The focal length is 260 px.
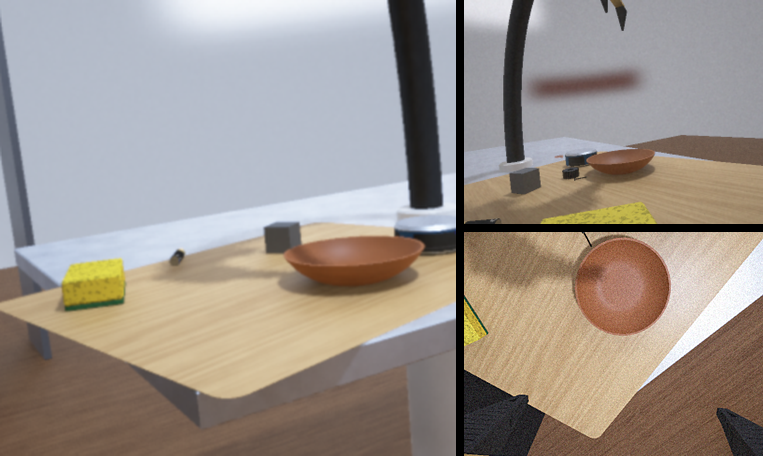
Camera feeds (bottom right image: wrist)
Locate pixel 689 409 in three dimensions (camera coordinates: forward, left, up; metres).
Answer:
(1.348, -0.401, -0.343)

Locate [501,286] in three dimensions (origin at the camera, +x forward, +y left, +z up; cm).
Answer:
(43.6, 18.3, 9.5)

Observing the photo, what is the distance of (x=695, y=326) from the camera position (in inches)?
17.88

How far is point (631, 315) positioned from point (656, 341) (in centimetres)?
6.7

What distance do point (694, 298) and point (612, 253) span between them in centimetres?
15.4

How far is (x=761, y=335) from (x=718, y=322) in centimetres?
91.2

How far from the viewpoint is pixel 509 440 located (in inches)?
27.77

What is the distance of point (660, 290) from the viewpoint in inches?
16.43

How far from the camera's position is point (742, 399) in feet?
4.34

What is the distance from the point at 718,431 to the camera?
139.4 centimetres

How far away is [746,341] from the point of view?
1218mm

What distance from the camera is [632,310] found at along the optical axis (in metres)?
0.44

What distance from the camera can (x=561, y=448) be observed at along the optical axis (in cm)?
144.4

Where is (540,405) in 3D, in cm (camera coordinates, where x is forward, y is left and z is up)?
(51.2, 14.3, -12.3)

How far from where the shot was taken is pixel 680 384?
51.15 inches
